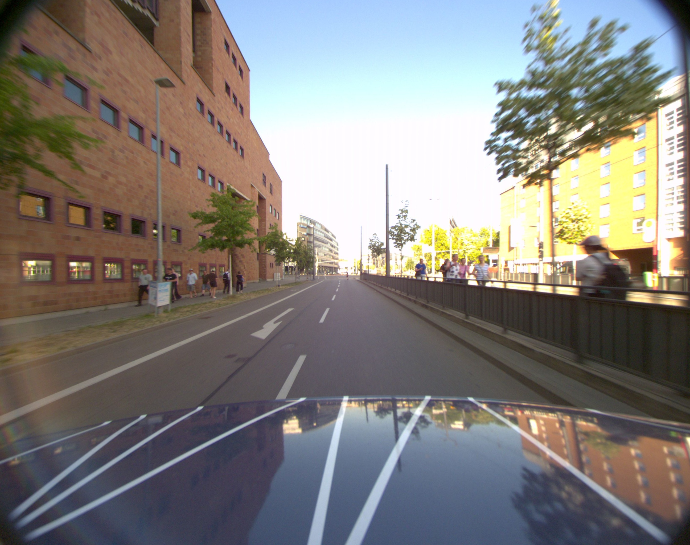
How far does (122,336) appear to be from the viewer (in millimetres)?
6775

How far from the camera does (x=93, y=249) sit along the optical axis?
9246mm

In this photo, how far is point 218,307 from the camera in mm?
11908

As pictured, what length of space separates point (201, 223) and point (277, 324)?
11.7m

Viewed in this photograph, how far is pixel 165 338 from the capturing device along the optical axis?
6.77 meters

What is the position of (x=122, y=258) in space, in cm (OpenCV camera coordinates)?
(-962, -70, 1039)

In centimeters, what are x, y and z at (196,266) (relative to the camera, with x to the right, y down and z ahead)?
(-950, -55, 1538)

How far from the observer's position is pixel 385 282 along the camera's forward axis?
1778 cm

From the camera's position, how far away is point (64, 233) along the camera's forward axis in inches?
327

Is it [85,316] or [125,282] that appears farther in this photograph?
[125,282]

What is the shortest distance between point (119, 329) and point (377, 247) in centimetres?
2337

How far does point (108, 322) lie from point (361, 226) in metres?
38.8

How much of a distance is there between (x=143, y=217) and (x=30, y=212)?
3384 mm

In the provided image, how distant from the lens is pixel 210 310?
10.9 m

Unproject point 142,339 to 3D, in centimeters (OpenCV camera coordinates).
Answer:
(-570, 180, 677)

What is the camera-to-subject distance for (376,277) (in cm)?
2281

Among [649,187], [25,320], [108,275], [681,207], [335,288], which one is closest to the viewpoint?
[25,320]

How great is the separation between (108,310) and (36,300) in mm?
2336

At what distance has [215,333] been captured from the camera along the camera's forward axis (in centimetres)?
723

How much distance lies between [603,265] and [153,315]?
1250 centimetres

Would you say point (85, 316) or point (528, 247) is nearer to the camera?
point (85, 316)

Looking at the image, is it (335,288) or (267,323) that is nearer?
(267,323)

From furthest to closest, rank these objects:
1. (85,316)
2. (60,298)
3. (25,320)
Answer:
(85,316) → (60,298) → (25,320)
